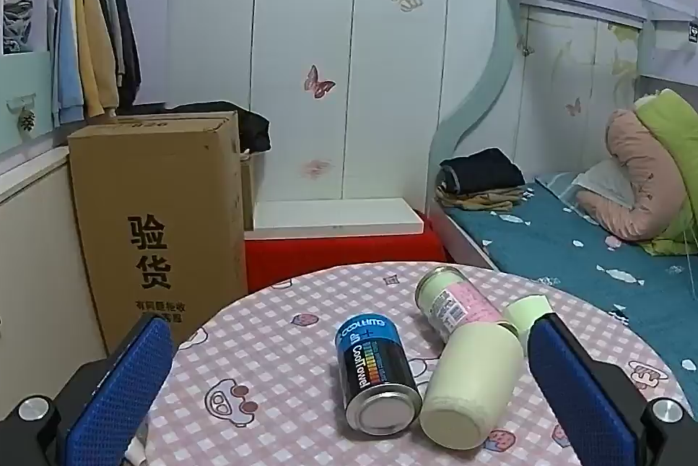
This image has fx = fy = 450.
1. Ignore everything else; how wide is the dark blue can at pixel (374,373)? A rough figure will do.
Approximately 6 cm.
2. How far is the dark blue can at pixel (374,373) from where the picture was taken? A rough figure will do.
Approximately 36 cm.
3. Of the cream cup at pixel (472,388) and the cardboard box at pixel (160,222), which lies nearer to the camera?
The cream cup.
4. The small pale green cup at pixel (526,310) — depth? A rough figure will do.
Approximately 47 cm.
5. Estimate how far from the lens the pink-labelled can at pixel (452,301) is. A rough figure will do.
Approximately 47 cm.
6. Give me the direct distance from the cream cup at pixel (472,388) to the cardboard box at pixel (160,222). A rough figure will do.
Approximately 101 cm.
